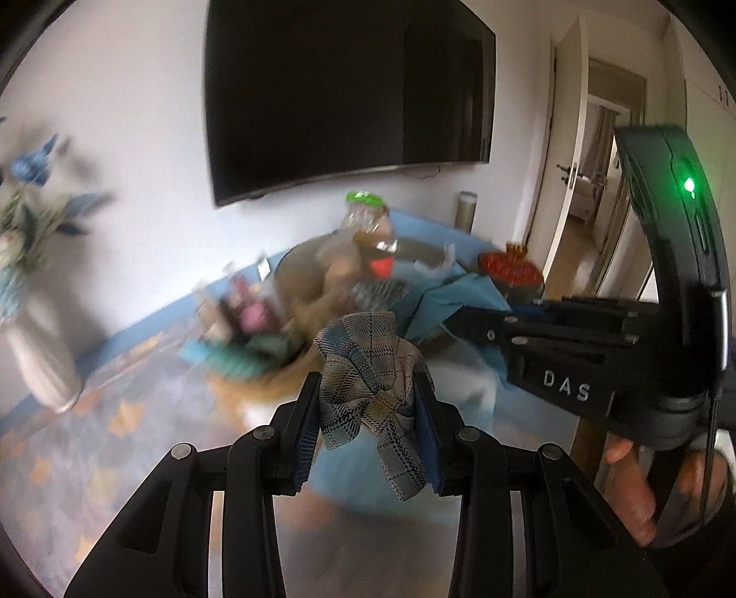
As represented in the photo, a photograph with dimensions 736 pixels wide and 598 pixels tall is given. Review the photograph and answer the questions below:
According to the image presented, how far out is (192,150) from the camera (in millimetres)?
318

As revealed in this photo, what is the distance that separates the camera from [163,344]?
1.055 feet

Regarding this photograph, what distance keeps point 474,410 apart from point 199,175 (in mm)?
471

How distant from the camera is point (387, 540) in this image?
0.165 meters

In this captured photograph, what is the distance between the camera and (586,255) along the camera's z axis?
9.058ft

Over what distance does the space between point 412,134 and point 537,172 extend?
2.035 metres

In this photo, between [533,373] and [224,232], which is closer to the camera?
[533,373]

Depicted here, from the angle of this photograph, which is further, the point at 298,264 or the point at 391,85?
the point at 391,85

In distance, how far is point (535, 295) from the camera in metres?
0.337

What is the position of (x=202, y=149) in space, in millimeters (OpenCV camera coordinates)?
(-248, -242, 330)

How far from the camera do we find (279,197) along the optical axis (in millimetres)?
484

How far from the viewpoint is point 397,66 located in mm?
397

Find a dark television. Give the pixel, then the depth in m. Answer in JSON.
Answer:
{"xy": [350, 92], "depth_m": 0.367}

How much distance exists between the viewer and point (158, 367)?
0.943ft

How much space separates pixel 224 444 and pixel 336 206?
1.718 ft

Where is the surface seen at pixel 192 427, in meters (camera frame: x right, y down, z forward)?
(-0.177, 0.122, 0.233)

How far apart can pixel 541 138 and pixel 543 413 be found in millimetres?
2318

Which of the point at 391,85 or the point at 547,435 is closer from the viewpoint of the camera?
the point at 547,435
